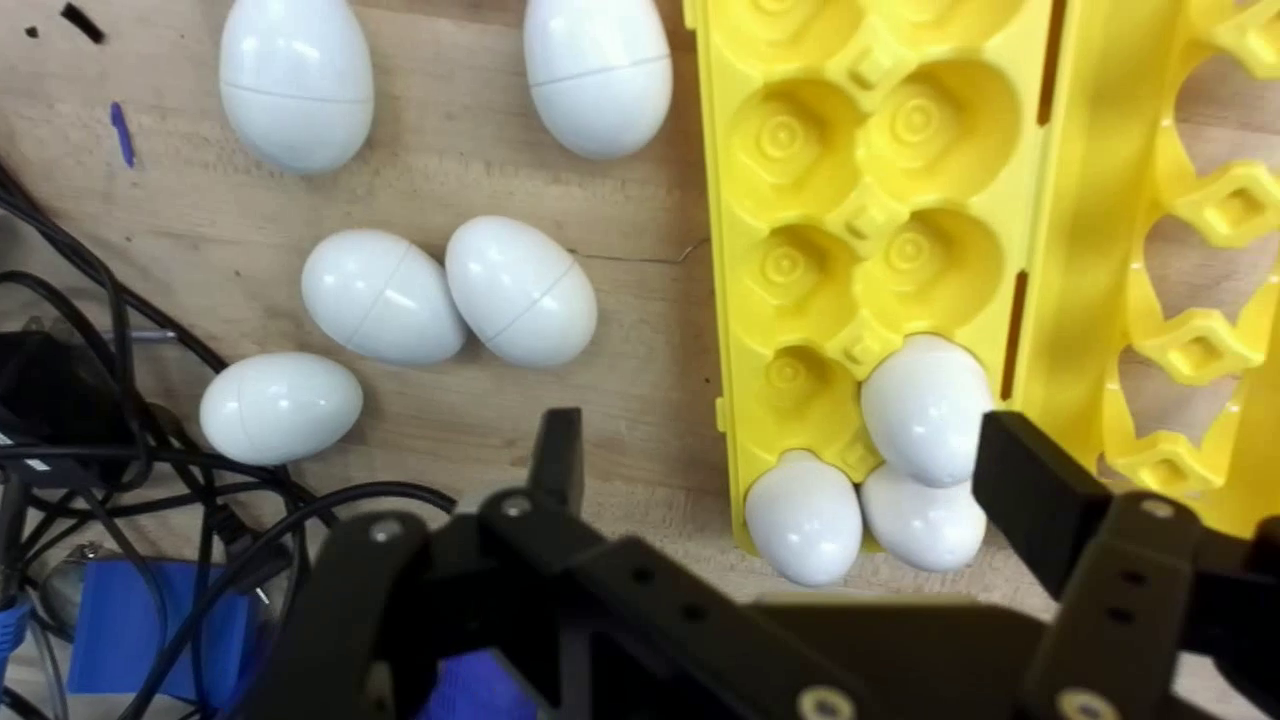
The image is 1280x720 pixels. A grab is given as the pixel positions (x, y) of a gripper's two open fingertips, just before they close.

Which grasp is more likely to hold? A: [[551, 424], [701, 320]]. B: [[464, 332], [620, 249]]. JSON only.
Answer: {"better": "B", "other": "misses"}

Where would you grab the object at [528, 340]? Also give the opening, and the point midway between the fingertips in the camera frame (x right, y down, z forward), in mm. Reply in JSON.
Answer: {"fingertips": [[455, 333], [602, 208]], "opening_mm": 78, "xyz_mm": [-44, -33, 274]}

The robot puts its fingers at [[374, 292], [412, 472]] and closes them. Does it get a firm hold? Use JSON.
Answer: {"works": false, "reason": "misses"}

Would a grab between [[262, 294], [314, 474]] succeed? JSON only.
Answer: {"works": true}

